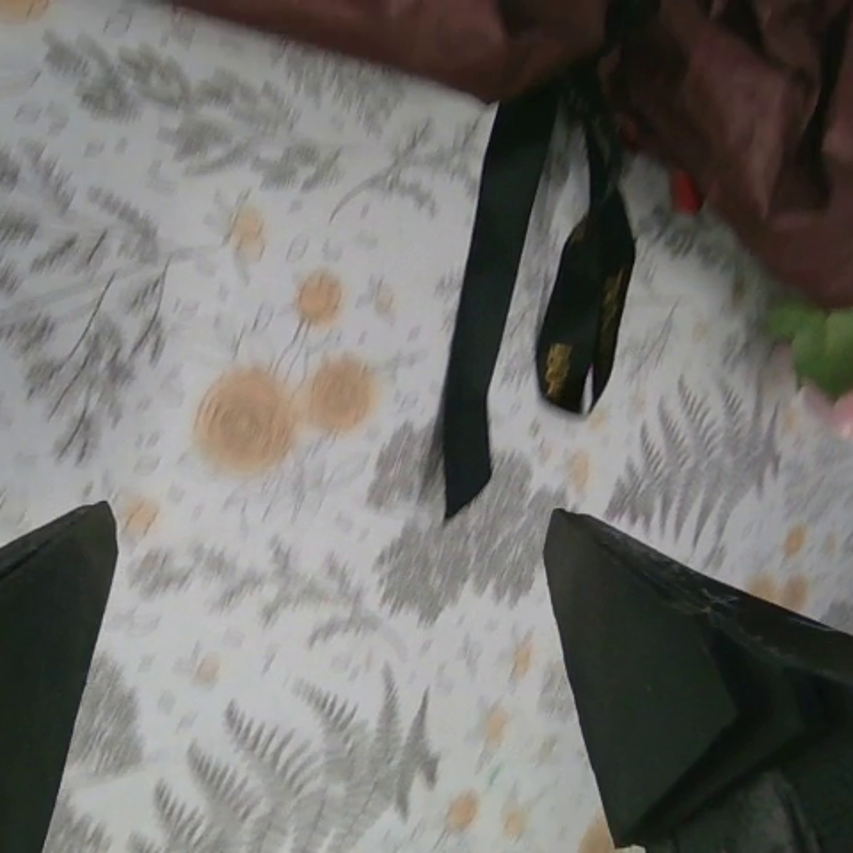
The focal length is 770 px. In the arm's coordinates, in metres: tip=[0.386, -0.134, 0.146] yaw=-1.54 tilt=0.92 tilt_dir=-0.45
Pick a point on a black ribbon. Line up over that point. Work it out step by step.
Black ribbon: pixel (585, 302)
Spot straight below the gripper: (132, 457)
Offset right in the image ≈ 0.196 m
Offset up in the image ≈ 0.061 m
Image right, in the arm's axes = (cos(yaw), sin(yaw)) = (cos(-1.54), sin(-1.54)) = (0.031, -1.000)
Image up, in the arm's axes = (-sin(yaw), cos(yaw)) = (1.000, 0.031)
Move = offset right * image right + offset up * image up = 0.196 * (0.031, -1.000) + 0.061 * (1.000, 0.031) = (0.067, -0.194) m
Target = tip + move = (0.386, -0.134) + (0.067, -0.194) = (0.453, -0.328) m
Length of the move = sqrt(0.067^2 + (-0.194)^2) = 0.205 m
Lined up before the move (within 0.02 m)? 0.205 >= 0.02, so no
